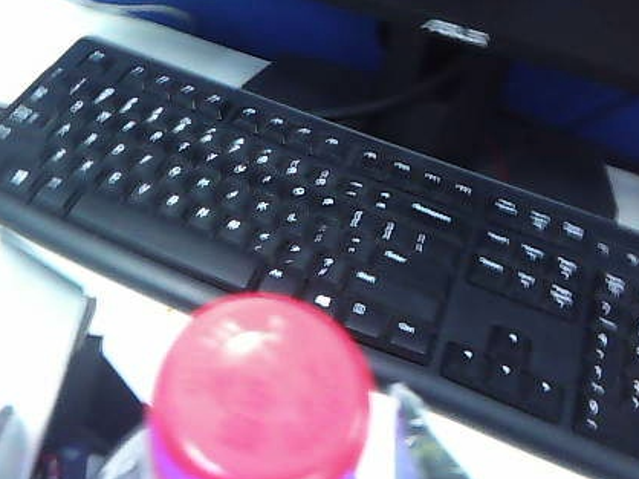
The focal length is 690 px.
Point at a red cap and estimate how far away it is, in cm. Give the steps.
Pixel: (260, 395)
Edge pixels: (152, 399), (370, 402)
Apparent size = √((370 − 152)² + (402 − 399)²) = 218 px
True size ≈ 2.8 cm
Distance from the camera = focal length × true size / apparent size = 690 × 2.8 / 218 = 8.9 cm
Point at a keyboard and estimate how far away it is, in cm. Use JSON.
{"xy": [387, 236], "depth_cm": 39.2}
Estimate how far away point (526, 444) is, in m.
0.331
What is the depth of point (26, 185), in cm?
39.9
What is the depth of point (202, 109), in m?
0.450
